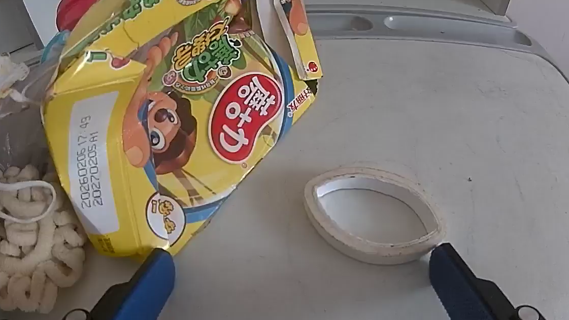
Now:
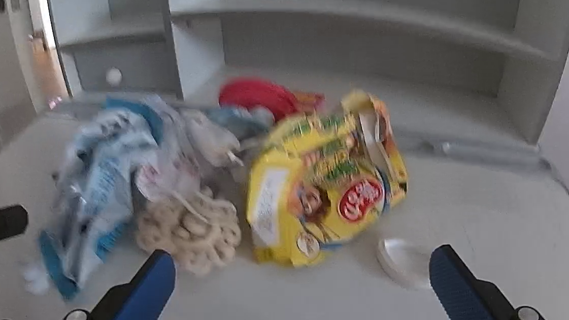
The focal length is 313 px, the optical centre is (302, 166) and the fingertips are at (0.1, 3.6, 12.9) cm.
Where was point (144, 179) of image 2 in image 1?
out of view
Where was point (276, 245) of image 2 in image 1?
[114, 228]
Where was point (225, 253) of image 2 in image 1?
[69, 263]
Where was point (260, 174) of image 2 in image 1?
[65, 113]
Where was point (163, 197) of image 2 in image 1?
out of view
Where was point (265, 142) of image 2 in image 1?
[66, 53]
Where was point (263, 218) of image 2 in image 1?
[86, 184]
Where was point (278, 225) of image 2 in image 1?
[112, 190]
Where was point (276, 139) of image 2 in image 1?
[89, 39]
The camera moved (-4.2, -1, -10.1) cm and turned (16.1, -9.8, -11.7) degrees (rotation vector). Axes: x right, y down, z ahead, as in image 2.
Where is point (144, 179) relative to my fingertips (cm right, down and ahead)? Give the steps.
Match in image 1: out of view, so can't triangulate
Estimated depth ≈ 18.8 cm
Right of the camera ≈ -10.5 cm
Down from the camera ≈ 0.8 cm
From the fingertips = (right, down, depth) − fingertips = (-10.5, 0.8, 18.8) − (0.1, 3.6, 12.9) = (-10.6, -2.8, 5.9) cm
Between the fingers? no
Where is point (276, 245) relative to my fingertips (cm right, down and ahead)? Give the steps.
Match in image 1: (114, 228)
Lens distortion: too large to triangulate
Estimated depth ≈ 20.1 cm
Right of the camera ≈ -1.8 cm
Down from the camera ≈ 5.2 cm
From the fingertips = (right, down, depth) − fingertips = (-1.8, 5.2, 20.1) − (0.1, 3.6, 12.9) = (-1.9, 1.6, 7.2) cm
Between the fingers? no
